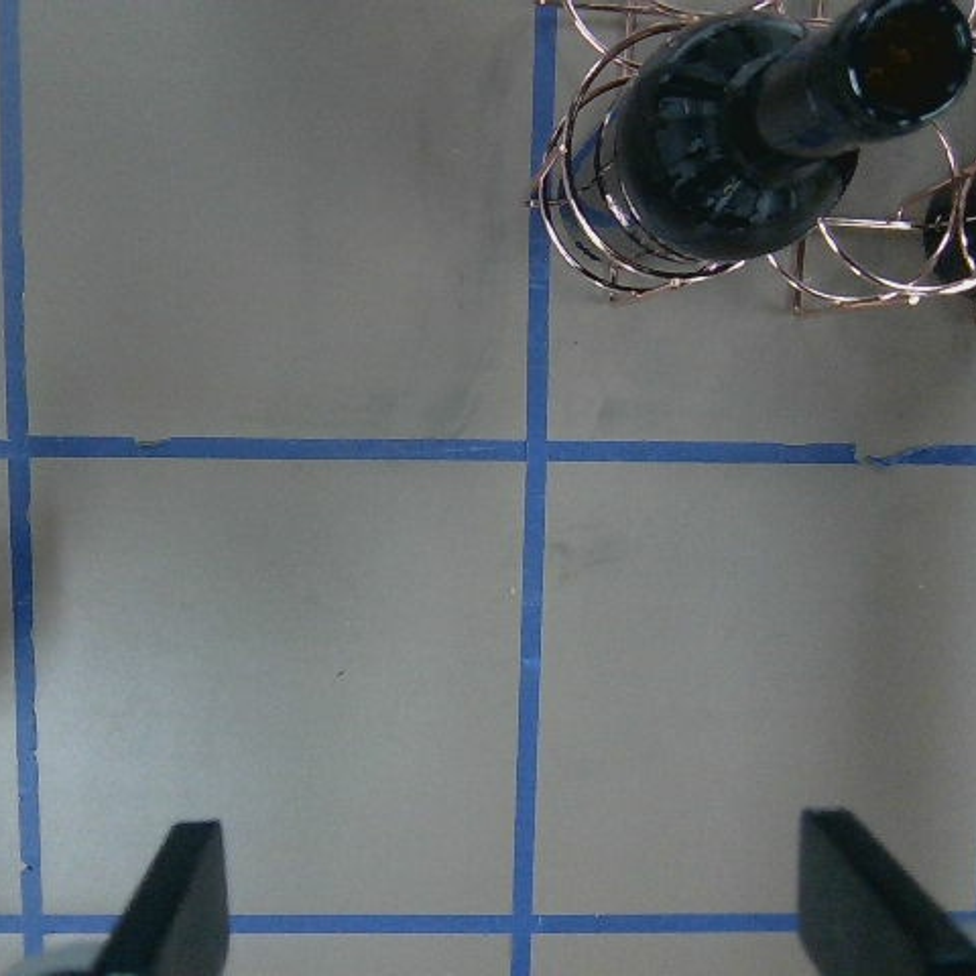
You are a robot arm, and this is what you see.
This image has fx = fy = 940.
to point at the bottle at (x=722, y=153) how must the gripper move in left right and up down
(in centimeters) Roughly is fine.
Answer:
right by 7, up by 14
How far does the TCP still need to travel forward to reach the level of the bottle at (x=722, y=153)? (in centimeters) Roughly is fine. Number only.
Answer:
11
